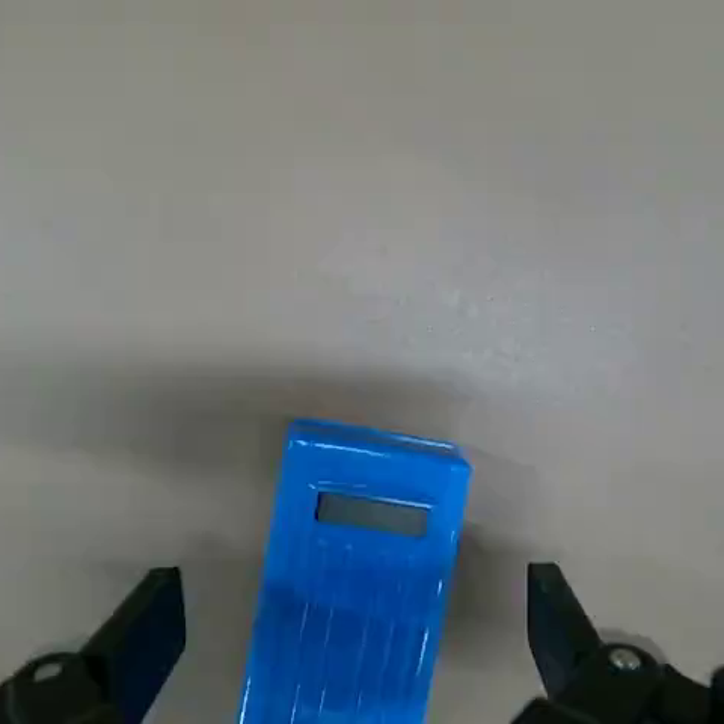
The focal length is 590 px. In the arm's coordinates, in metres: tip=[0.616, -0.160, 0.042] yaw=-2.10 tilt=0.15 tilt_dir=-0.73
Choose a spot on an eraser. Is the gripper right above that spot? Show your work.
Eraser: pixel (358, 567)
Going straight down, the gripper lands at: (361, 565)
Gap right in the picture: about 0.000 m
Gap up in the picture: about -0.001 m
Picture right, in the arm's axes = (cos(yaw), sin(yaw)) = (cos(-2.10), sin(-2.10)) = (-0.505, -0.863)
Picture up, in the arm's axes = (-sin(yaw), cos(yaw)) = (0.863, -0.505)
Move = gap right * picture right + gap up * picture up = 0.000 * (-0.505, -0.863) + (-0.001) * (0.863, -0.505) = (-0.001, 0.001) m
Goal = tip + move = (0.616, -0.160) + (-0.001, 0.001) = (0.615, -0.159) m
Length of the move = sqrt((-0.001)^2 + 0.001^2) = 0.001 m
Lined up (within 0.02 m)? 0.001 < 0.02, so yes
